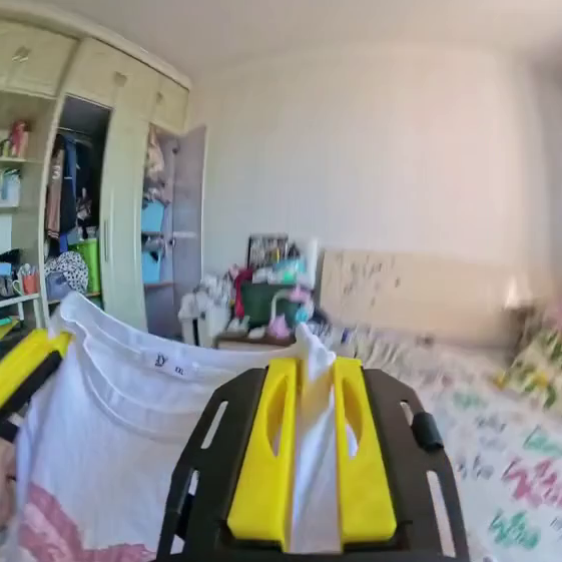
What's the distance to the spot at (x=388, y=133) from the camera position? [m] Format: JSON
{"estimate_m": 1.67}
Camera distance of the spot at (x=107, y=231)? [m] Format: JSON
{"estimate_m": 1.73}
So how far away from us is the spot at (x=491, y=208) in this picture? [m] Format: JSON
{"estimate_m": 1.43}
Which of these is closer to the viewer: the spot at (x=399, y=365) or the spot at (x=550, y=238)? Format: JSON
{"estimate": "spot at (x=399, y=365)"}
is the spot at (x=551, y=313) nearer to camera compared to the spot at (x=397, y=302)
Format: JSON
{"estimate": true}
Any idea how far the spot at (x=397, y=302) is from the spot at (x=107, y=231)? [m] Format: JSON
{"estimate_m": 1.90}
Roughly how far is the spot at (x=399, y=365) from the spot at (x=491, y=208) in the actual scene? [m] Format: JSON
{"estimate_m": 1.20}
